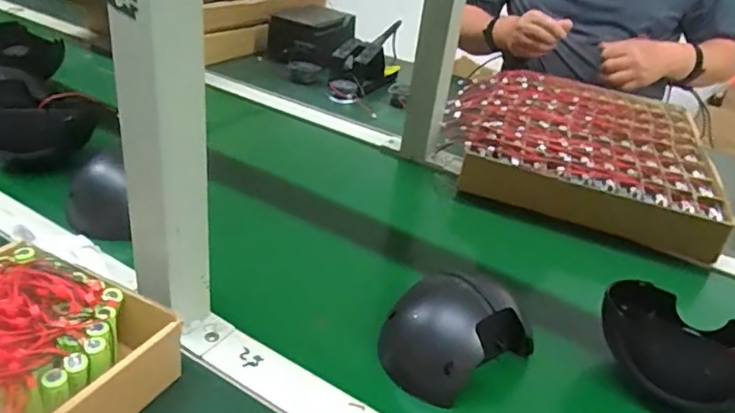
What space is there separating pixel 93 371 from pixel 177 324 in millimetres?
58

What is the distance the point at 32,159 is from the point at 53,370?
0.38m

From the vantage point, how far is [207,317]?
46.8cm

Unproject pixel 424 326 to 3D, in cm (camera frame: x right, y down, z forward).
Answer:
(4.4, 9.4, 44.7)

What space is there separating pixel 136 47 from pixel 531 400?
443 millimetres

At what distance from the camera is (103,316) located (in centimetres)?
38.7

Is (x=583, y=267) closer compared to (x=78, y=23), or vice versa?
(x=583, y=267)

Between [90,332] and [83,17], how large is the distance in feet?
3.34

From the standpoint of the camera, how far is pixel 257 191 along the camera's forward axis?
677 millimetres

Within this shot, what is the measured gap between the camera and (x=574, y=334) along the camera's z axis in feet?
1.69

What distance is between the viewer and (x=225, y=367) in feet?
1.42

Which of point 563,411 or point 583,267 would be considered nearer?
point 563,411

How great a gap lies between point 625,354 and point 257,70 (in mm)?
835

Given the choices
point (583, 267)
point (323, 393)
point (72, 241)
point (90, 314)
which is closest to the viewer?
point (90, 314)

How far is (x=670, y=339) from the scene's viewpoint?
1.429 feet

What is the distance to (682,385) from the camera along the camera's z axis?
0.42 metres

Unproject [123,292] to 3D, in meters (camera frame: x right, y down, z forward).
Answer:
(-0.176, 0.062, 0.410)

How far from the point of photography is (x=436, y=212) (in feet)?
2.73

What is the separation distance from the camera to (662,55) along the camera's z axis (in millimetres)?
1057

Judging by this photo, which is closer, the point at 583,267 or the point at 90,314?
the point at 90,314

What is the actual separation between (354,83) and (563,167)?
40.8 centimetres

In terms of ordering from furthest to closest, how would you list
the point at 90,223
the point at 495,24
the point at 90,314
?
the point at 495,24
the point at 90,223
the point at 90,314

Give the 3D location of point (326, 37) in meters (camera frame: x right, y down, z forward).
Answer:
(-0.079, -0.321, 1.078)
